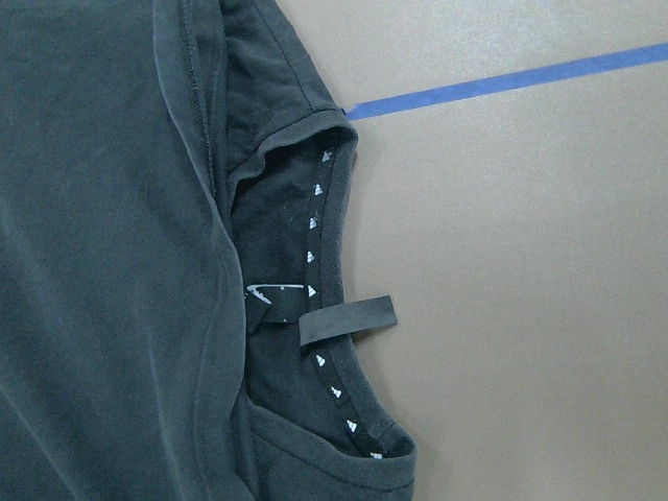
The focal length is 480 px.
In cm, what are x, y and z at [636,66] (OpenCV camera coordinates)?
(16.7, -10.1, 26.6)

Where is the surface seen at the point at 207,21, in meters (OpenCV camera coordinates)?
(-0.086, -0.152, 0.322)

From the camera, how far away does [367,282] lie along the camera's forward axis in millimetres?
275

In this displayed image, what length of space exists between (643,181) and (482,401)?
14.4cm

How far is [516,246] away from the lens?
26.2 centimetres

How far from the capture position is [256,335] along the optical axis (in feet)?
0.916

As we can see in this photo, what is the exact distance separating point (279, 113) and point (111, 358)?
0.181m

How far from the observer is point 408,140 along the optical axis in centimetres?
28.5

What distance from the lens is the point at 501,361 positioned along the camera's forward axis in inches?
9.96

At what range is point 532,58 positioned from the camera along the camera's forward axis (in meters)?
0.279

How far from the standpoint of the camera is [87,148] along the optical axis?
0.320 m

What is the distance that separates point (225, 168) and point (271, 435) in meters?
0.159

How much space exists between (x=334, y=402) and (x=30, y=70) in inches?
12.20

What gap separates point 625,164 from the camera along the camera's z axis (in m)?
0.258

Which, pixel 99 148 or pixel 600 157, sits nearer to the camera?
pixel 600 157

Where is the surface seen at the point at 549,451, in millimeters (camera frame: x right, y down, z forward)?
(107, 101, 241)

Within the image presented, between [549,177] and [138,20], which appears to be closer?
[549,177]

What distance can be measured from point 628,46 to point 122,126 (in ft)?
1.018

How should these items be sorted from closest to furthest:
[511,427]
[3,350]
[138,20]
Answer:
[511,427]
[3,350]
[138,20]

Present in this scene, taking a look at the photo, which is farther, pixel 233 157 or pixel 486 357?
pixel 233 157

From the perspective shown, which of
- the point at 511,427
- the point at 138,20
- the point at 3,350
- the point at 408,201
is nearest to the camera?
the point at 511,427

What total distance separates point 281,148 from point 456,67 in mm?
115

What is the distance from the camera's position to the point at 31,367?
29.6 centimetres
